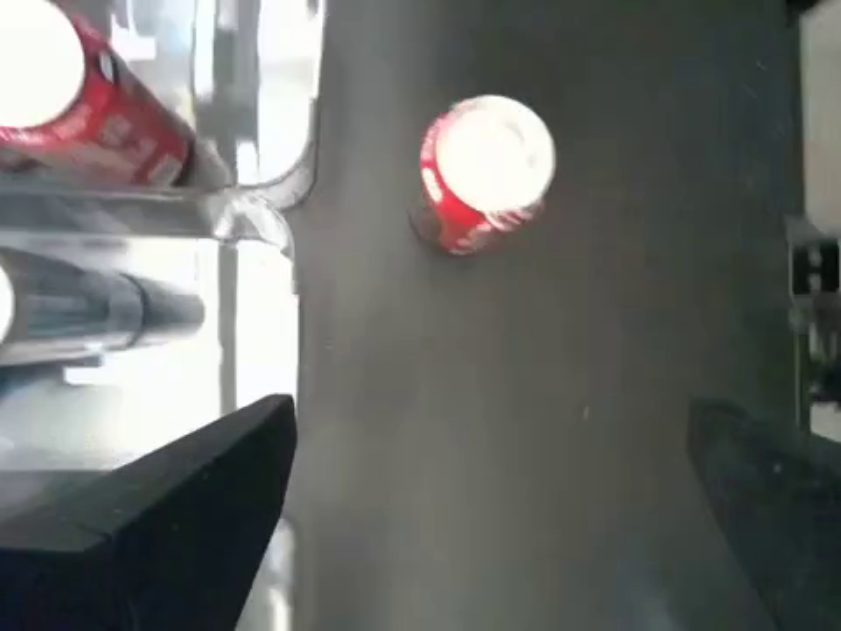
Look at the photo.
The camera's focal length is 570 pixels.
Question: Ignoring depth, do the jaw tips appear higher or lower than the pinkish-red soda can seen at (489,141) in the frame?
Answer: lower

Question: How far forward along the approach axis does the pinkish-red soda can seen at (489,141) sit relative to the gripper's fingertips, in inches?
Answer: 6.8 in

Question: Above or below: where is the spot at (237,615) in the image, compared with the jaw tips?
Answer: below

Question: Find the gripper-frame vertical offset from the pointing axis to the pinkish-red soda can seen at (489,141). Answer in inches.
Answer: up by 1.8 in

